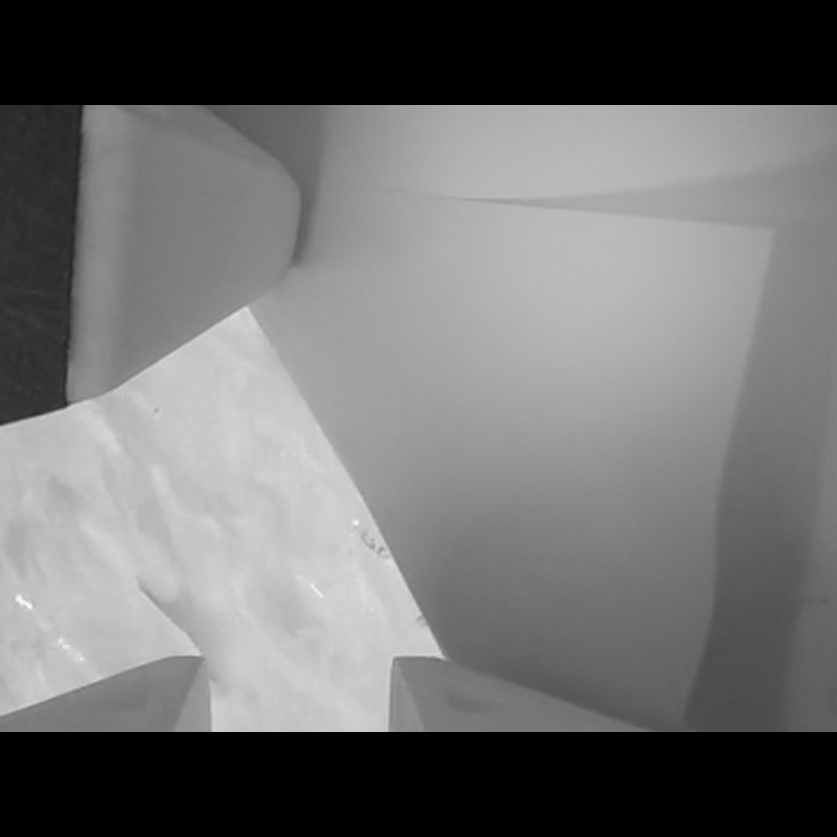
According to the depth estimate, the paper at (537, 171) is 3.8 inches from the camera.
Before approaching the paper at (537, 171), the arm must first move 1.1 inches to the right and 2.0 inches up.
